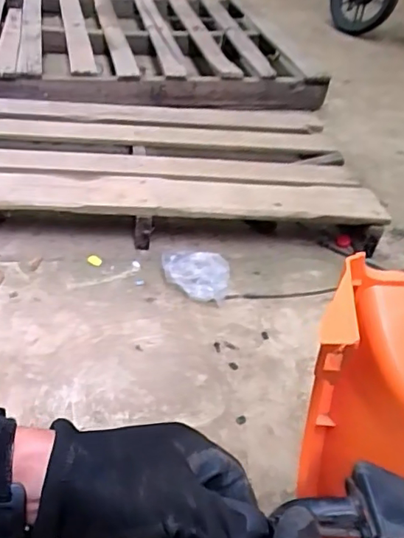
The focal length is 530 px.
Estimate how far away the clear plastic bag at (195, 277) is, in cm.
116.8
